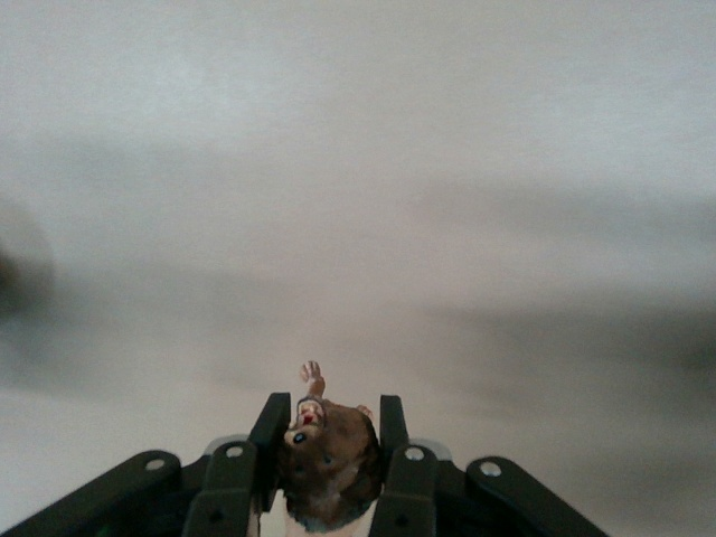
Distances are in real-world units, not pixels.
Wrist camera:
(1) Quick check: how far is the spot at pixel column 550, row 258 from the spot at pixel column 644, row 82? Don't use digits.
Solution: one hundred twenty-two millimetres
(2) I'd like the distance from the camera to the spot at pixel column 609, row 323. Don't use digits.
Solution: three hundred thirteen millimetres
(3) If you measured straight from the spot at pixel column 303, row 48 to the spot at pixel column 53, row 68 with a ruler, what would you get? Don't use digits.
Solution: one hundred seventy-eight millimetres
(4) distance camera the spot at pixel column 303, row 48
Don't use digits.
Solution: two hundred seventy-nine millimetres
(5) What depth does the camera see the spot at pixel column 644, row 82 at? Don't use digits.
Solution: two hundred sixty-six millimetres
(6) Estimate depth: the spot at pixel column 543, row 247. Don't use digits.
Solution: three hundred two millimetres
(7) the depth at the spot at pixel column 53, row 68? Don't use digits.
Solution: two hundred ninety-eight millimetres
(8) Find the depth of the spot at pixel column 459, row 232. Don't use digits.
Solution: three hundred four millimetres
